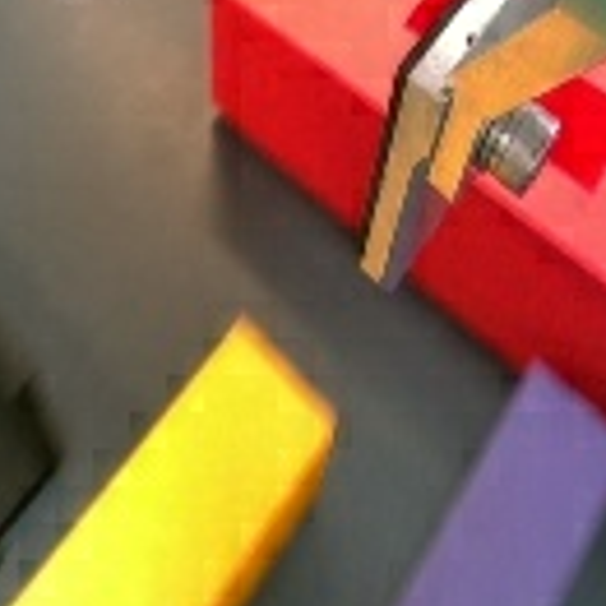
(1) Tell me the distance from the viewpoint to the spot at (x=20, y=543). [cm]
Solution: 22.1
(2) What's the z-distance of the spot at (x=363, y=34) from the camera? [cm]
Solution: 24.9
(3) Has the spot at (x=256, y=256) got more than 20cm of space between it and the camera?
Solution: yes
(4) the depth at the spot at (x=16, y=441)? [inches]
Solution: 8.9
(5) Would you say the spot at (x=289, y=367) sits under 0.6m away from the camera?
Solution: yes
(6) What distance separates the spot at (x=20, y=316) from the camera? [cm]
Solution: 25.2
